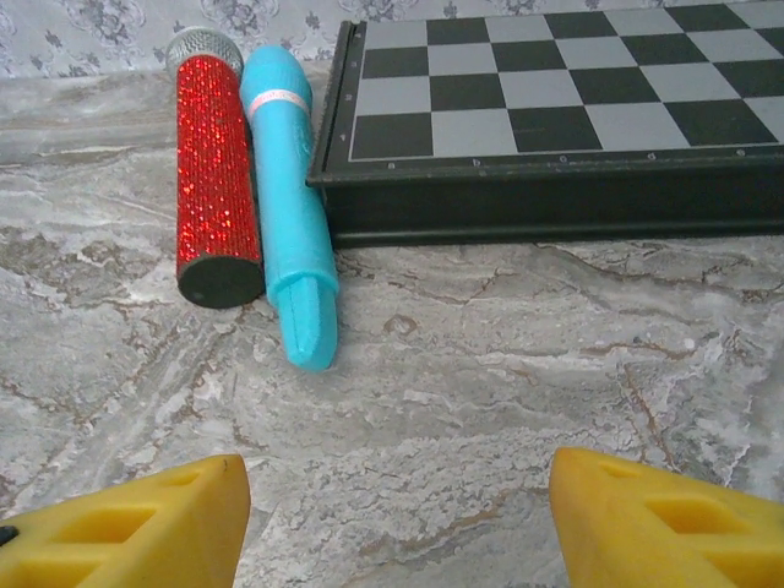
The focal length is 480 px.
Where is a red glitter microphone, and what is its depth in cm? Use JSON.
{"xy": [218, 241], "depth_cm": 21.1}
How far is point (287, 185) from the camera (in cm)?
23.3
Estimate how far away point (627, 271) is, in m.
0.229
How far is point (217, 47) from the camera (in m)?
0.318
